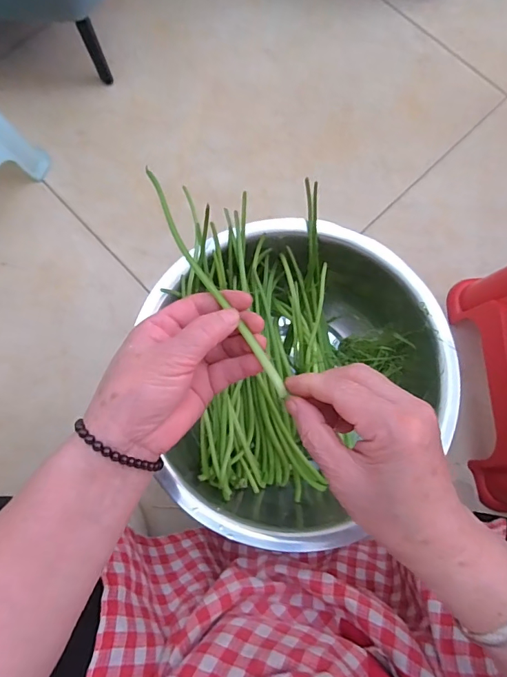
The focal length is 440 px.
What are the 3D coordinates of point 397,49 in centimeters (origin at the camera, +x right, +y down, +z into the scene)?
(29.9, -60.0, 92.0)

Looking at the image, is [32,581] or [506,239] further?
[506,239]

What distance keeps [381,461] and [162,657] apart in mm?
285

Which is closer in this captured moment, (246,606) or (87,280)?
(246,606)

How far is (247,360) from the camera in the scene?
0.988 feet

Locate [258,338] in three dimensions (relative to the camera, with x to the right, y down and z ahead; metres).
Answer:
(0.003, 0.000, 0.298)

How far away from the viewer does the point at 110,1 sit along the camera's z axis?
0.967m

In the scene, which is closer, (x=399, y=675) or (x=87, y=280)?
(x=399, y=675)

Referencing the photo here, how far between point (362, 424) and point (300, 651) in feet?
0.768

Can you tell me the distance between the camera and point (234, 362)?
308 mm

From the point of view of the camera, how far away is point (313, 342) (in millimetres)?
483

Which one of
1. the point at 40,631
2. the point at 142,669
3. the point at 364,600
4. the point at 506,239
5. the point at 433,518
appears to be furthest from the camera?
the point at 506,239

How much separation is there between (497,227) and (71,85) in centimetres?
88.9

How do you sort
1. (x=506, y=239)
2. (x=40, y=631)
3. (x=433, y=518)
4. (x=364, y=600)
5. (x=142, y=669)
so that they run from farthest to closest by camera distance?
(x=506, y=239) → (x=364, y=600) → (x=142, y=669) → (x=40, y=631) → (x=433, y=518)

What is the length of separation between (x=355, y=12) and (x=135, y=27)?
1.545 feet

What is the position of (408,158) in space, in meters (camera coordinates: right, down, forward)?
(0.303, -0.353, 0.868)

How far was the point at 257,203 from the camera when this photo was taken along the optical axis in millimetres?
851

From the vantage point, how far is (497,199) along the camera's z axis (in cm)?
83.0

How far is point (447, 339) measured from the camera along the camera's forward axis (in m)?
0.464

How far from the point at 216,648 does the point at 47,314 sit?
63.7cm

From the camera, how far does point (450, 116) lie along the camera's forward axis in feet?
2.856

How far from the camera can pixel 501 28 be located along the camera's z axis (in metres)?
0.955

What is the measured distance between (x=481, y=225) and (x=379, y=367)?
1.495 ft
